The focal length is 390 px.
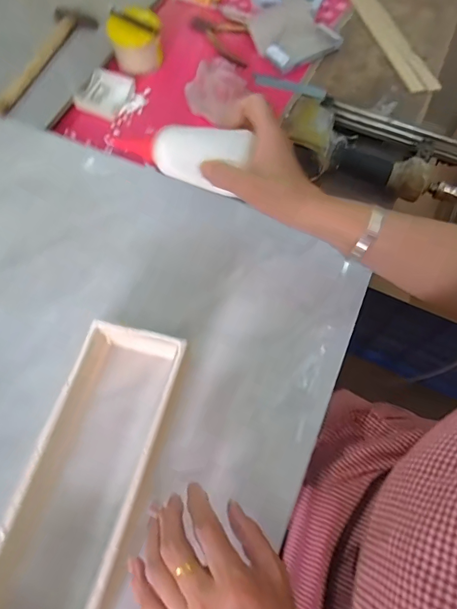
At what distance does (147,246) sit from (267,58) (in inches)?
15.91

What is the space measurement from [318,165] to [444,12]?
1.748 ft

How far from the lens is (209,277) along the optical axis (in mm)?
471

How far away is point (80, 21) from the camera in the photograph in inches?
25.71

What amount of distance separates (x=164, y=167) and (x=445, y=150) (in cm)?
40.3

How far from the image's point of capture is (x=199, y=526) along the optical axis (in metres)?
0.296

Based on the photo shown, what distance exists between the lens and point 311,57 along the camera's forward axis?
654mm

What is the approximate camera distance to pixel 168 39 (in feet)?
2.218

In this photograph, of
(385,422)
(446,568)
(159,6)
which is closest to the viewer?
(446,568)

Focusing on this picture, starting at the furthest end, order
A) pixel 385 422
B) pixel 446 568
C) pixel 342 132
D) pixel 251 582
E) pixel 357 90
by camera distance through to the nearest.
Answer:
pixel 357 90 → pixel 342 132 → pixel 385 422 → pixel 251 582 → pixel 446 568

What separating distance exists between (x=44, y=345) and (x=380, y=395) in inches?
29.62

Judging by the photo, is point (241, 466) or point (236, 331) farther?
point (236, 331)

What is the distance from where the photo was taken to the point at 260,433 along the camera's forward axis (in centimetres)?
42.0

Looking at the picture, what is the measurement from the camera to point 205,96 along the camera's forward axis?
0.599m

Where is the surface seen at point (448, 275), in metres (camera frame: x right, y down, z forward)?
(0.206, -0.027, 0.364)

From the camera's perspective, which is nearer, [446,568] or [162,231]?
[446,568]

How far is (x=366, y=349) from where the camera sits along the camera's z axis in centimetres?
110.1

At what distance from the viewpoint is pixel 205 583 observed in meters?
0.277

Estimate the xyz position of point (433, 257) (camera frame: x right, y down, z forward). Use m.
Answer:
(0.190, -0.043, 0.361)

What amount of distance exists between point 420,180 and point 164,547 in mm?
485

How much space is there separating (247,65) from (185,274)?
0.414 metres

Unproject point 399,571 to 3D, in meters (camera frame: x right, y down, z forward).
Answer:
(0.092, 0.143, 0.212)

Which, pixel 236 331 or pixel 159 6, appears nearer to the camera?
pixel 236 331
